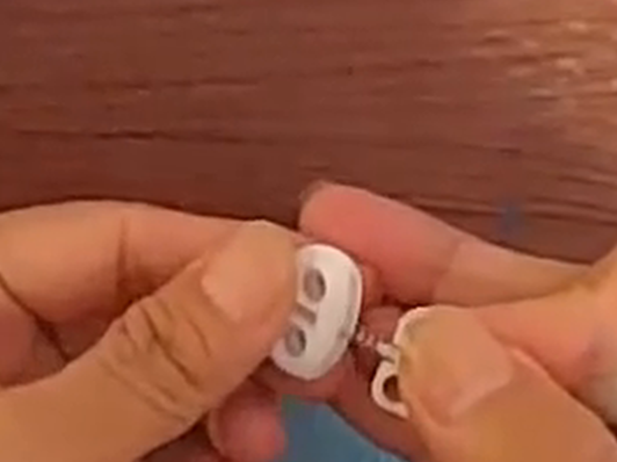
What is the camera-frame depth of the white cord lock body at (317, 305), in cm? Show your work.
Edges: (337, 248), (302, 383)
True size across the view ≈ 2.3 cm
Size in the image = √((337 - 302)² + (383 - 248)²) = 139 px
Focal length ≈ 1400 px
Depth = focal length × true size / size in the image = 1400 × 2.3 / 139 = 23.2 cm
